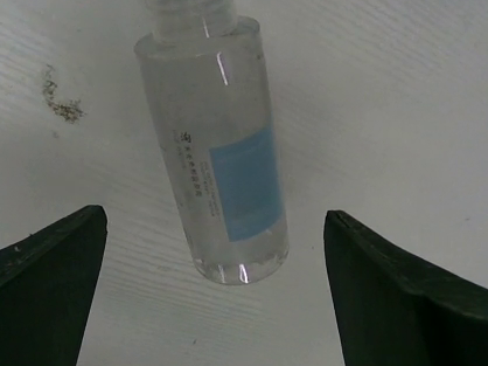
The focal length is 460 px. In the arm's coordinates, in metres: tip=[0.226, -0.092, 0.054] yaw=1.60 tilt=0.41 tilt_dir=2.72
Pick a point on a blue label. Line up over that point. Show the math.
Blue label: at (245, 166)
Spot straight below the gripper: (210, 209)
Offset right in the image ≈ 0.011 m
Offset up in the image ≈ 0.015 m
Image right, in the arm's axes = (cos(yaw), sin(yaw)) = (cos(1.60), sin(1.60)) = (-0.029, 1.000)
Image up, in the arm's axes = (-sin(yaw), cos(yaw)) = (-1.000, -0.029)
Move = offset right × image right + offset up × image up = 0.011 × (-0.029, 1.000) + 0.015 × (-1.000, -0.029) = (-0.015, 0.011) m
Target = tip + move = (0.226, -0.092) + (-0.015, 0.011) = (0.211, -0.081) m
Distance to move = √((-0.015)² + 0.011²) = 0.019 m
Lined up to begin with (within 0.02 m)? 0.019 < 0.02, so yes
